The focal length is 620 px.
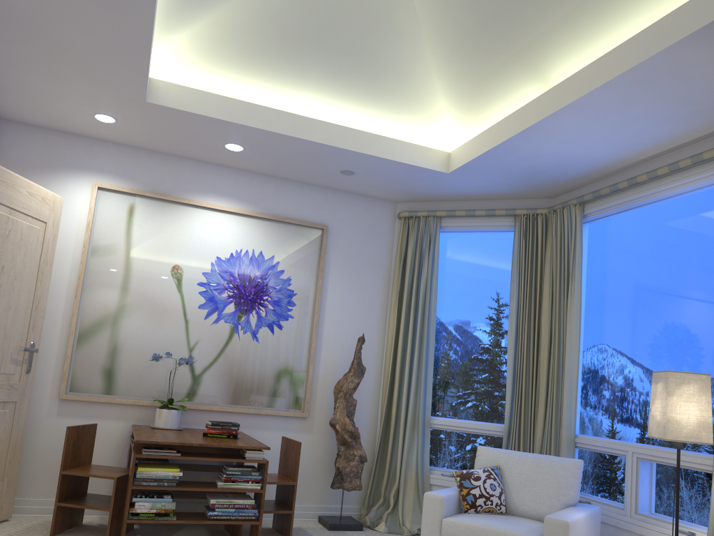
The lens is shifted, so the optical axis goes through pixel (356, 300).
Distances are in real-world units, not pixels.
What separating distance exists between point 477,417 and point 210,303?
212 centimetres

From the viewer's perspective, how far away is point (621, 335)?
3.85 meters

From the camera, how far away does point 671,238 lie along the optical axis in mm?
3599

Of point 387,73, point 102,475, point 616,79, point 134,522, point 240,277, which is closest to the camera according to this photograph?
point 616,79

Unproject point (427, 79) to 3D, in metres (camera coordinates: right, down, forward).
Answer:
(0.45, -1.41, 3.93)

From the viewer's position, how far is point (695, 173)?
11.1 feet

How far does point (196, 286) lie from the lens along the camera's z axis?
14.4 ft

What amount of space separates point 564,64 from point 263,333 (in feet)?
8.65

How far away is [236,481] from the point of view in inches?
138

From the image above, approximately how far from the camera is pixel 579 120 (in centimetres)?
328

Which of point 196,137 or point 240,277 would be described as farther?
point 240,277

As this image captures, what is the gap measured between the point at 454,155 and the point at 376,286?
1.22 meters

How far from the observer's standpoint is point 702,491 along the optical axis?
3.12 m

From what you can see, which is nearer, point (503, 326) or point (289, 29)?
point (289, 29)

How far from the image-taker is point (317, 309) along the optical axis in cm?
467

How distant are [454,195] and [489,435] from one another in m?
1.80

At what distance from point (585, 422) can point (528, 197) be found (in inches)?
65.8

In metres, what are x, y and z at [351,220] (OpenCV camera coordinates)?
(-0.05, -0.63, 4.86)

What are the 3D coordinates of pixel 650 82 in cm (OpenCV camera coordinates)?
(135, -100, 284)

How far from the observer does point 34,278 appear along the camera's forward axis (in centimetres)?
378

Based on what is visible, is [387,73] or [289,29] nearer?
[289,29]

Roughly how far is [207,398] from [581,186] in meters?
2.99

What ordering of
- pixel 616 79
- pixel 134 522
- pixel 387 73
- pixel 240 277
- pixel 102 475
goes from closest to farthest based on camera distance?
pixel 616 79, pixel 134 522, pixel 102 475, pixel 387 73, pixel 240 277
